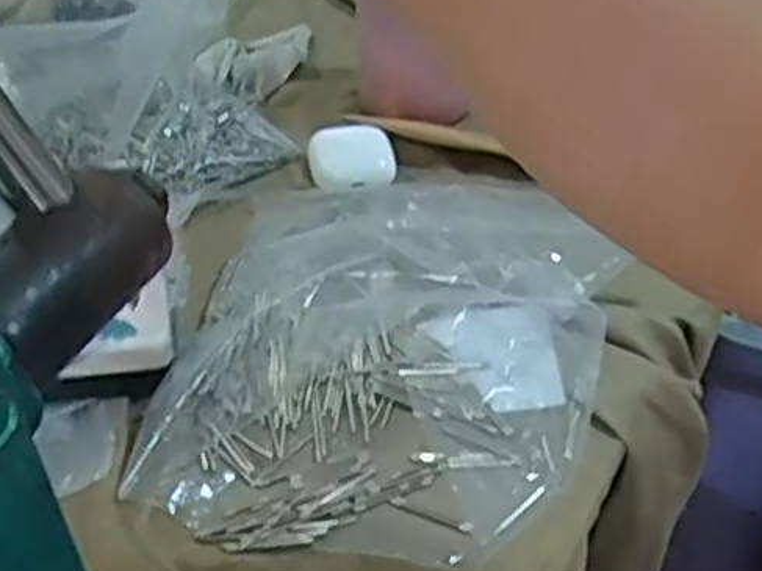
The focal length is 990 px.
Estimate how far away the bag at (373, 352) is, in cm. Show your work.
Endpoints: (148, 403), (594, 400)
Physical size: about 20.9 cm
Size in the image = sqrt((594 - 148)^2 + (403 - 400)^2) = 446 px
Depth = focal length * physical size / size in the image = 990 * 20.9 / 446 = 46.4 cm
